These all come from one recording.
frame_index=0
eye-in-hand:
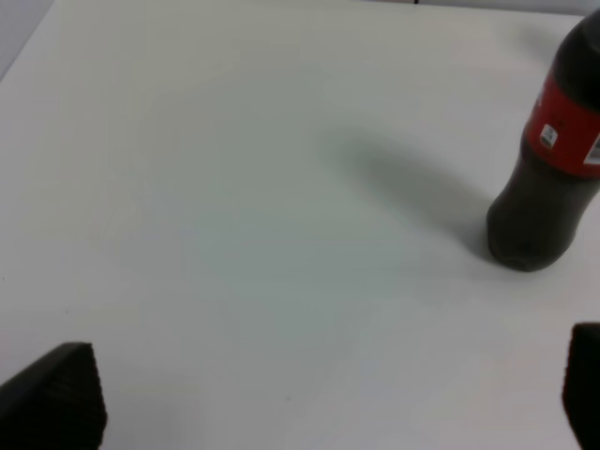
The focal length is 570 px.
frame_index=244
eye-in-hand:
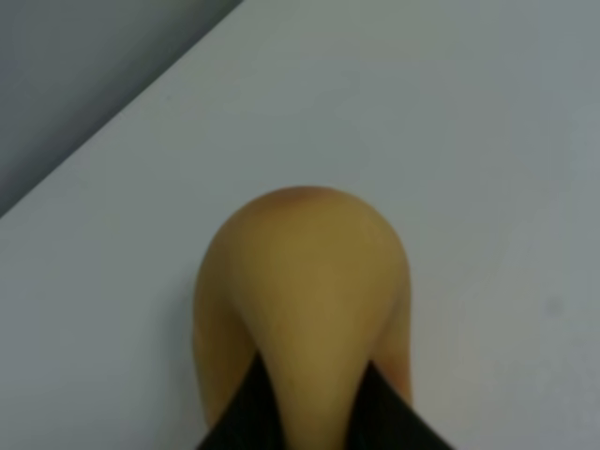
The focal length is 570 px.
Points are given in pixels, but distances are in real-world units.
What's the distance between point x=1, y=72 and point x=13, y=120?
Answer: 1.8 cm
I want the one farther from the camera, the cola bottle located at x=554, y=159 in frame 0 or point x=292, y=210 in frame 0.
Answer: point x=292, y=210 in frame 0
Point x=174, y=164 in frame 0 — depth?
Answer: 44.9 cm
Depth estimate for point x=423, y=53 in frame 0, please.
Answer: 56.0 cm
